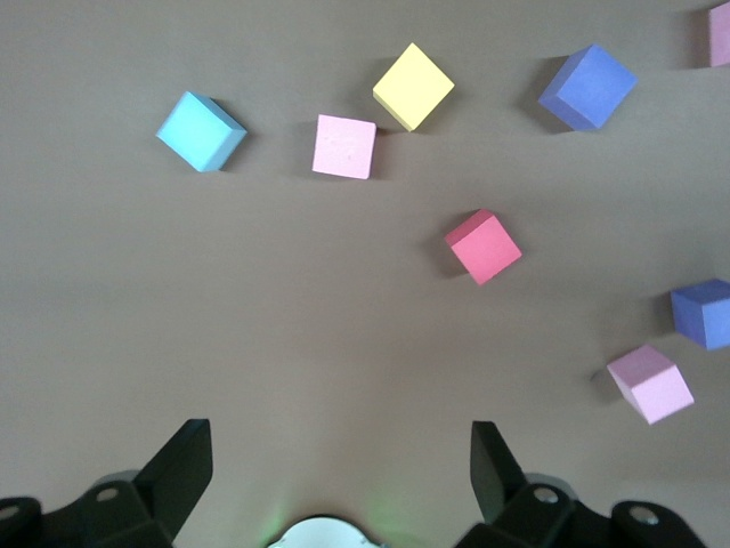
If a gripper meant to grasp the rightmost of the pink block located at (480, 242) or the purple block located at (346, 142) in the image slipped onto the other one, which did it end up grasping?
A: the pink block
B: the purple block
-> B
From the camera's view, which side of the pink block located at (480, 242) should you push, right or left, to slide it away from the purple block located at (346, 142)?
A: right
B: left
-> B
